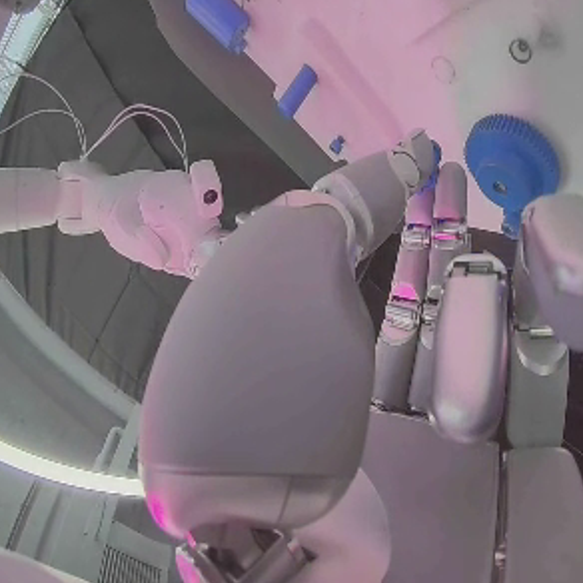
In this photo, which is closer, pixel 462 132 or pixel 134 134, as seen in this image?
pixel 462 132

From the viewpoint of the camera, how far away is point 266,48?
0.802 ft

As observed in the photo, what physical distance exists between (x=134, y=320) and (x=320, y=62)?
1.22 m

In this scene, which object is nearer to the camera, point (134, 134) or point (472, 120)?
point (472, 120)

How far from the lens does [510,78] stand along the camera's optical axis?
0.08m

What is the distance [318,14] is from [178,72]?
38.32 inches

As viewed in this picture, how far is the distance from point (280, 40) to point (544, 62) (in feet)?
0.72

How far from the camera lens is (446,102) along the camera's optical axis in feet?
0.43

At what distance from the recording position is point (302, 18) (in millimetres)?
162

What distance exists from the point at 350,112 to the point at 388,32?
92mm

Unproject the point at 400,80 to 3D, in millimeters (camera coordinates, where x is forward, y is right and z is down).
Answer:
(145, 67, -111)

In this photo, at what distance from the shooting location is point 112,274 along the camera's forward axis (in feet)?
3.43

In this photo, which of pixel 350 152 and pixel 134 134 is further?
pixel 134 134

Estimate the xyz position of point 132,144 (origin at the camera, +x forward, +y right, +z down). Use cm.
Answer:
(102.3, -70.4, -47.1)

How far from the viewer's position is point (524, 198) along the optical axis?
11.5 centimetres

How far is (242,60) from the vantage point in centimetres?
32.6

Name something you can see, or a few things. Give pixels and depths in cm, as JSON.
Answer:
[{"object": "gear", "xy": [512, 154], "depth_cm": 10.4}]

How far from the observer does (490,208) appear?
0.18 meters
